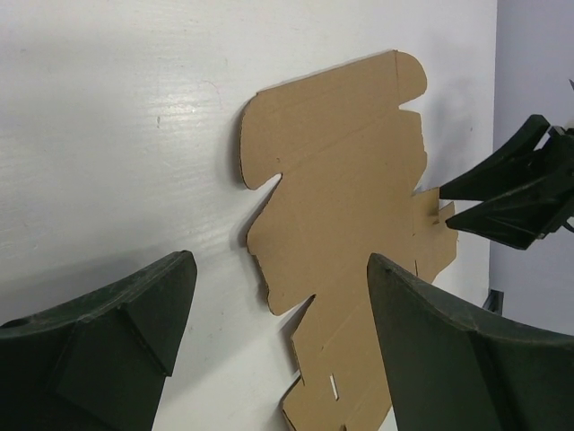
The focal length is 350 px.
Out of pixel (292, 228) and pixel (530, 380), the one further from the camera is pixel (292, 228).
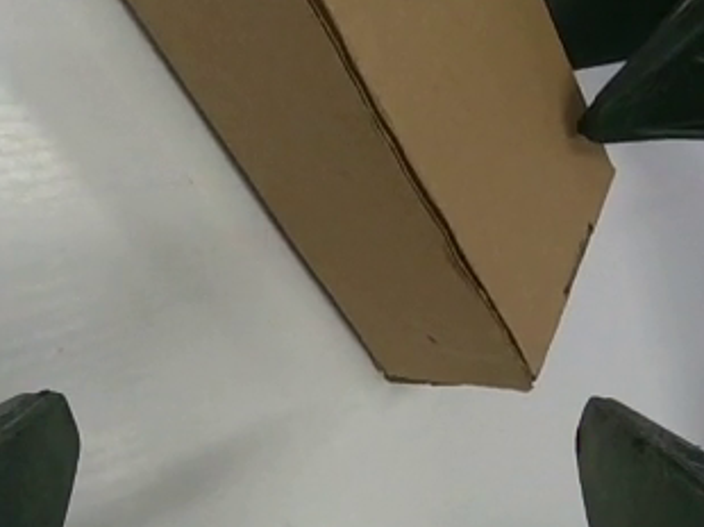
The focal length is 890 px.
Out of pixel (185, 428) and pixel (696, 126), the one further from the camera is pixel (696, 126).
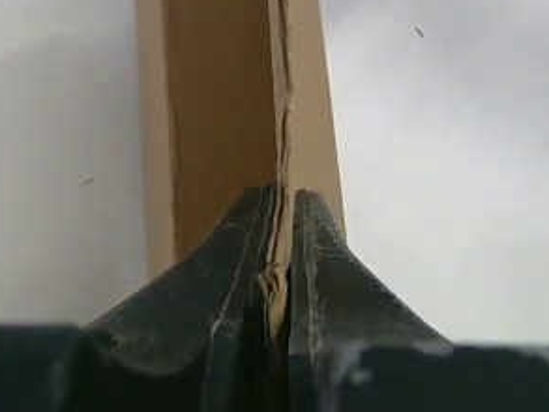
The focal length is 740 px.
Out of pixel (118, 266) and pixel (383, 49), the one further from the camera is pixel (383, 49).
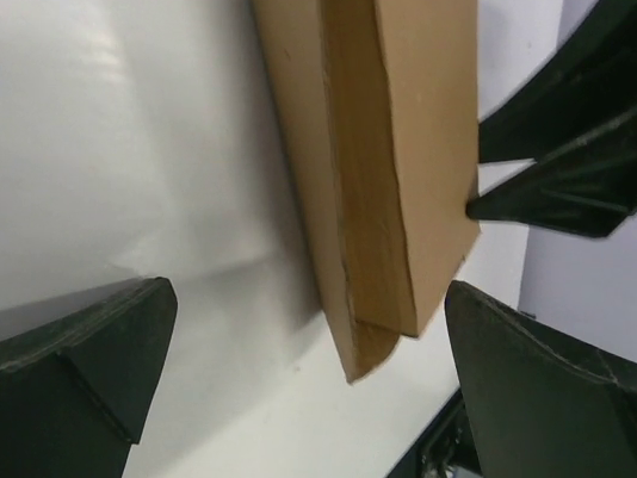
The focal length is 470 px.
Out of pixel (230, 345) and pixel (407, 53), the one further from the camera is pixel (230, 345).
